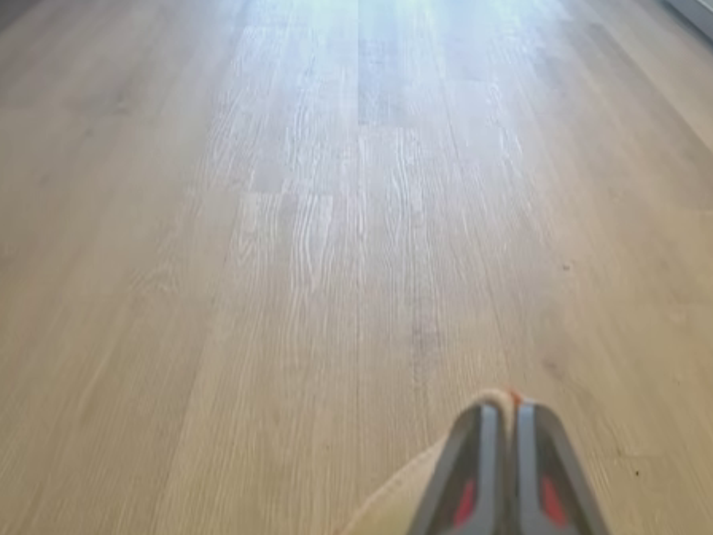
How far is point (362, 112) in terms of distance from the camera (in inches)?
66.63

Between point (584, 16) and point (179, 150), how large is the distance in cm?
151.6

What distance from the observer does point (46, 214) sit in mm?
1293

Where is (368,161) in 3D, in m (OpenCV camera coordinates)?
(0.024, -0.195, 1.487)

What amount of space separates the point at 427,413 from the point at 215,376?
0.254 m

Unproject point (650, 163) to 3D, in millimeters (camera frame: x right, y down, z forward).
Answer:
(585, -217, 1508)

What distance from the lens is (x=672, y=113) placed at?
1.747 metres

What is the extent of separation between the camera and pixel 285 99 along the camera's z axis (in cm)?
173.8

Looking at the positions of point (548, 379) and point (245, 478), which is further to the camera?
point (548, 379)

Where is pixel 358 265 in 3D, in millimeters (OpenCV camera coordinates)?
(4, -3, 1173)

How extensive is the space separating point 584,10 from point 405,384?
197.6 cm

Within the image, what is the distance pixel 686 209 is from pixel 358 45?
3.399 feet

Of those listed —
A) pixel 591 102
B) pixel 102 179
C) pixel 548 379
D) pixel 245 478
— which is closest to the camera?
pixel 245 478

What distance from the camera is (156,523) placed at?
78.0 cm

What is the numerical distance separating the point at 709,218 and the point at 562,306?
42.8 centimetres

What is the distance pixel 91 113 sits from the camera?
163.5cm

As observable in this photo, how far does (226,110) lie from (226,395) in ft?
2.841

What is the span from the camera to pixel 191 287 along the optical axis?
3.699 feet

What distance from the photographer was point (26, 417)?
0.912m

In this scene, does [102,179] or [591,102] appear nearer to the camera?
[102,179]

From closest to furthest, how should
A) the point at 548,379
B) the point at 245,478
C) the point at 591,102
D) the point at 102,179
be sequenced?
1. the point at 245,478
2. the point at 548,379
3. the point at 102,179
4. the point at 591,102

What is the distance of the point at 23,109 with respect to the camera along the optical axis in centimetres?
163.4
